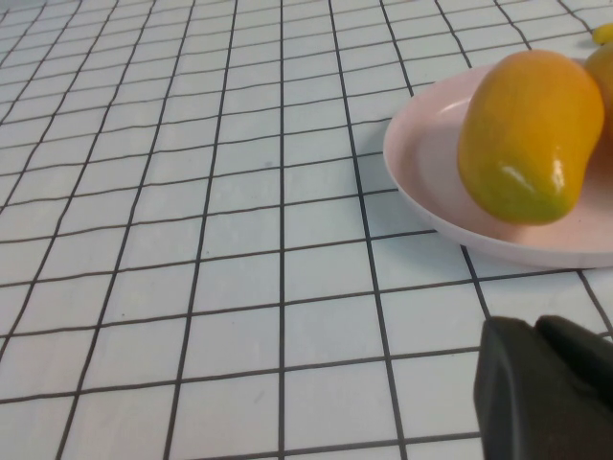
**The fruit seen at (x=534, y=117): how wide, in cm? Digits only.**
6.0

